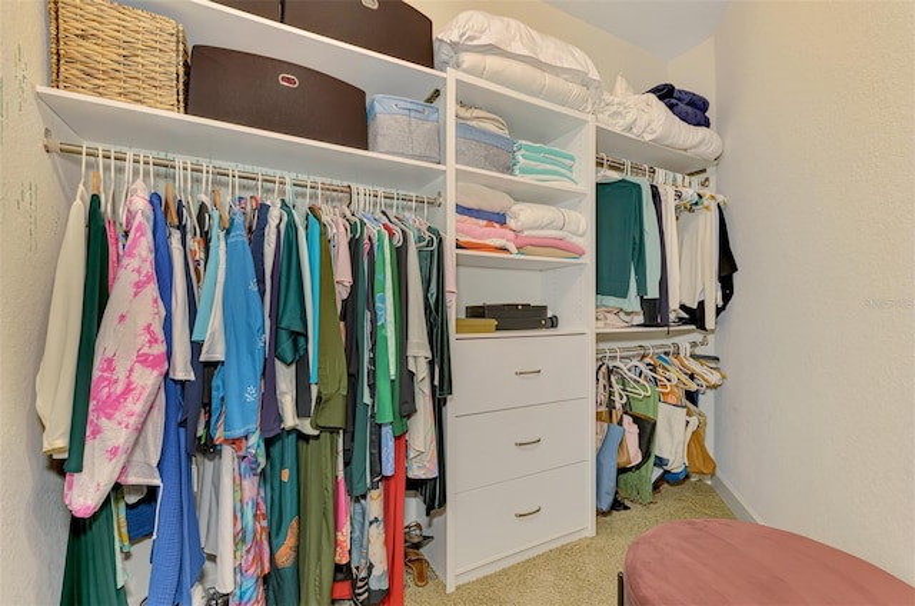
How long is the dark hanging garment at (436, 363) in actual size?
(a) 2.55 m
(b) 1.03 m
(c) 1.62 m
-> b
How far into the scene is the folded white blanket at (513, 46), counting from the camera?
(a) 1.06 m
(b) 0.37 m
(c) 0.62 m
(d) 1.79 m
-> d
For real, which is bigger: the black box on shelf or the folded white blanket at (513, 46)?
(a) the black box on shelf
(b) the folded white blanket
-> b
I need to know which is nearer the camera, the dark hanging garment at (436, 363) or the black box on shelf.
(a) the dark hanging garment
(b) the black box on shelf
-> a
